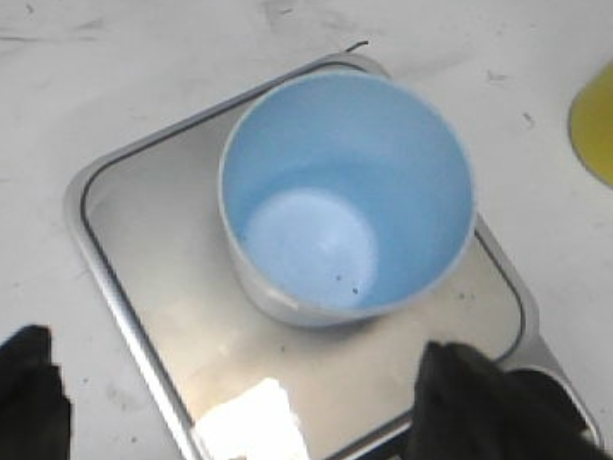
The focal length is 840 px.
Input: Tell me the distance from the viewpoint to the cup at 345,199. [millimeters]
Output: Close to 318 mm.
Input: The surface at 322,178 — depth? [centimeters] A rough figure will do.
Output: Depth: 31 cm.
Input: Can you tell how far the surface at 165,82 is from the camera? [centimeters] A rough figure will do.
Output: About 38 cm.
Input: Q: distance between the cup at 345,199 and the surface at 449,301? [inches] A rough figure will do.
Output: Roughly 2 in in a straight line.
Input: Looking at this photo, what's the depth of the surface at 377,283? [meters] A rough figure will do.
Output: Roughly 0.31 m from the viewpoint.
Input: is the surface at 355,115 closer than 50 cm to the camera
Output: Yes
